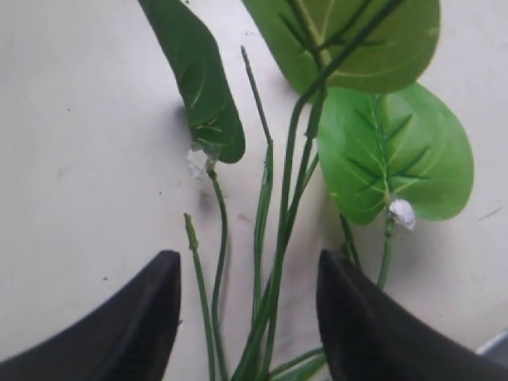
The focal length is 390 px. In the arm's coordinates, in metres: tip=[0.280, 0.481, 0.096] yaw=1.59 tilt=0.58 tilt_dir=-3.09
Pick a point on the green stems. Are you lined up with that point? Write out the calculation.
Green stems: at (274, 261)
Going straight down, the gripper lands at: (251, 270)
Gap right in the picture ≈ 0.013 m
Gap up in the picture ≈ 0.005 m
Picture right, in the arm's axes = (cos(yaw), sin(yaw)) = (cos(1.59), sin(1.59)) = (-0.019, 1.000)
Picture up, in the arm's axes = (-sin(yaw), cos(yaw)) = (-1.000, -0.019)
Move = gap right × picture right + gap up × picture up = 0.013 × (-0.019, 1.000) + 0.005 × (-1.000, -0.019) = (-0.005, 0.013) m
Target = tip + move = (0.280, 0.481) + (-0.005, 0.013) = (0.275, 0.494) m
Length of the move = √((-0.005)² + 0.013²) = 0.014 m
Lined up (within 0.02 m)? 0.014 < 0.02, so yes
